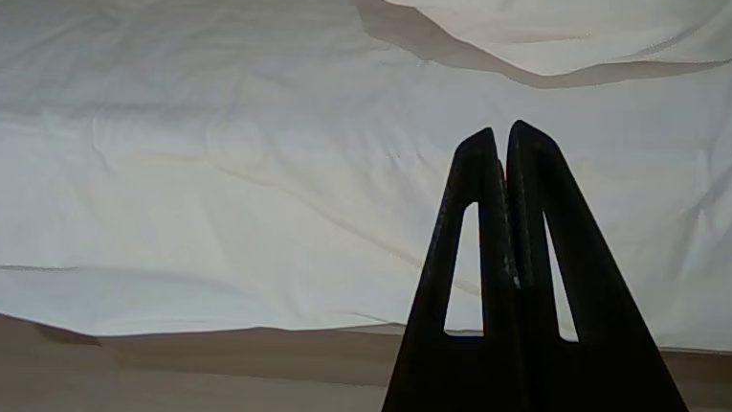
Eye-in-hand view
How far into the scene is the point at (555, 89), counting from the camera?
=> 19.4 in
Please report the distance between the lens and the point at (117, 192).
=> 24.0 in
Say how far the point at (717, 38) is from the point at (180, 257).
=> 20.9 in
